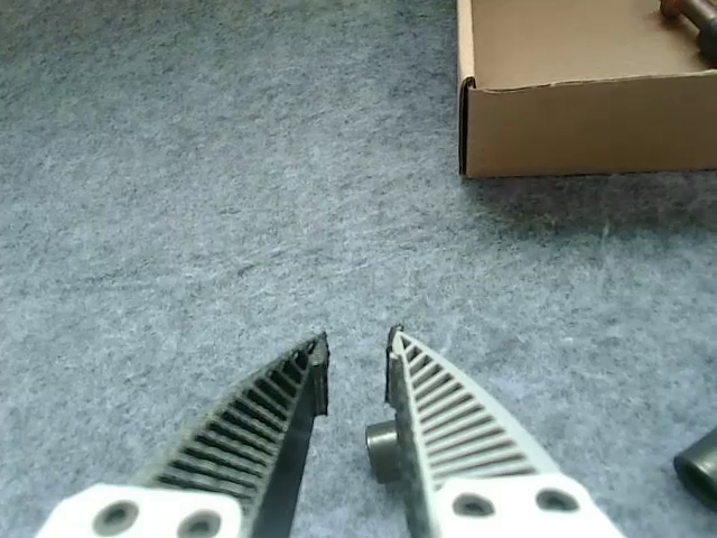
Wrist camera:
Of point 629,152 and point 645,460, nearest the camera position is point 645,460.
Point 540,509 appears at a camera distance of 2.9 inches.
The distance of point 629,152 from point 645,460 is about 4.4 inches.
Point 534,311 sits 7.2 inches from the camera.
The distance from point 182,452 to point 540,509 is 2.3 inches.
